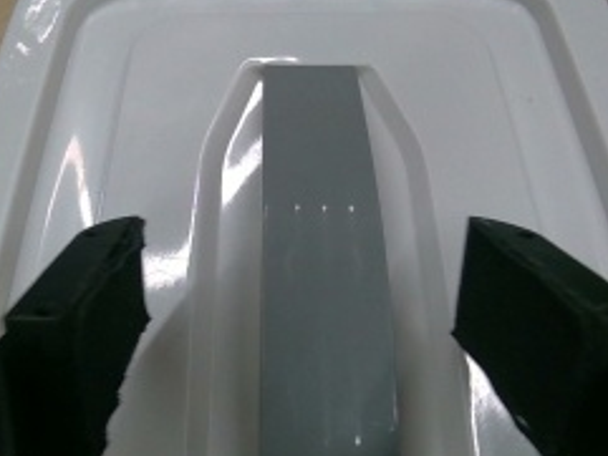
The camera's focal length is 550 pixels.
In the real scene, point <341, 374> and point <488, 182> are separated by 3 inches, point to point.
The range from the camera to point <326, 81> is 6 inches.
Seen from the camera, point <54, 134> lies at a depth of 6 inches.
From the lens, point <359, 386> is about 4 inches away.
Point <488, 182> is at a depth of 6 inches.
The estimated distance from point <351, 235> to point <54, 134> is 3 inches.
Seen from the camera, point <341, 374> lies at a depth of 4 inches.
